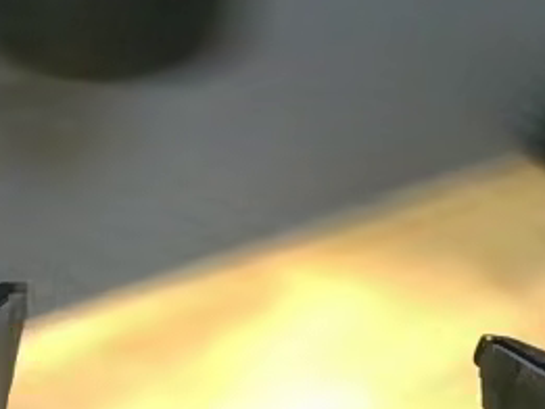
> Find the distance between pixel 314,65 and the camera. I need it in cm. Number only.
36.4
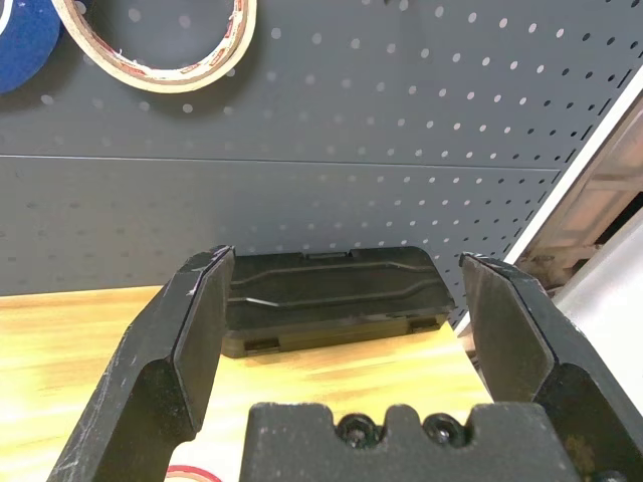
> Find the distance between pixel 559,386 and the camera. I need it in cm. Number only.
7.9
